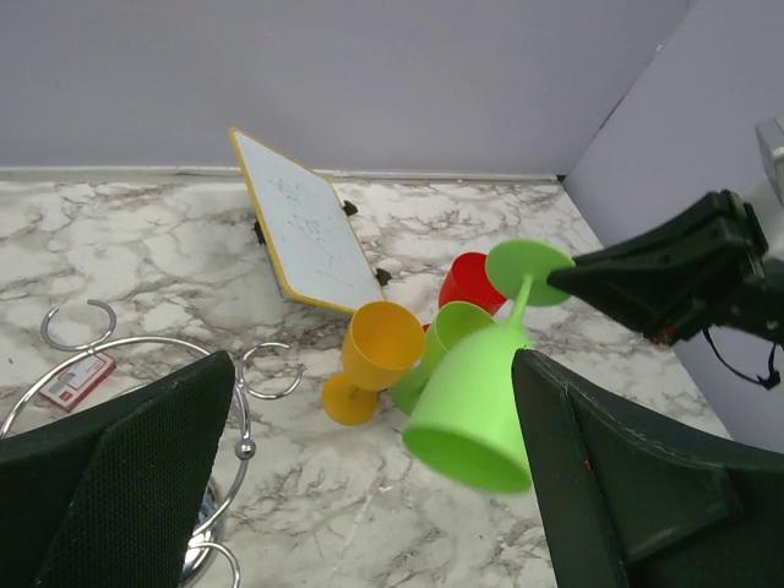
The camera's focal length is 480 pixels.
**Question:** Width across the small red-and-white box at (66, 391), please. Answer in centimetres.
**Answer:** 3.8

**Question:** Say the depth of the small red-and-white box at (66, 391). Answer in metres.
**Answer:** 0.515

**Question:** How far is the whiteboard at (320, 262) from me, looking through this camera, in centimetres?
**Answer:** 61.9

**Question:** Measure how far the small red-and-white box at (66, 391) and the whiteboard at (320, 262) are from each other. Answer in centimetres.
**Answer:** 31.6

